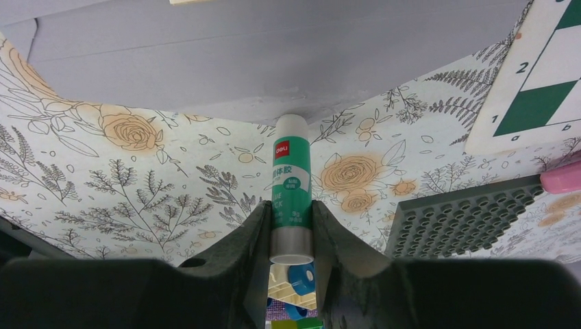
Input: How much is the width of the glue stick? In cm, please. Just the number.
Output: 1.8
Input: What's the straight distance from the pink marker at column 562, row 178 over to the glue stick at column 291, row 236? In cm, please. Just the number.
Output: 24.2
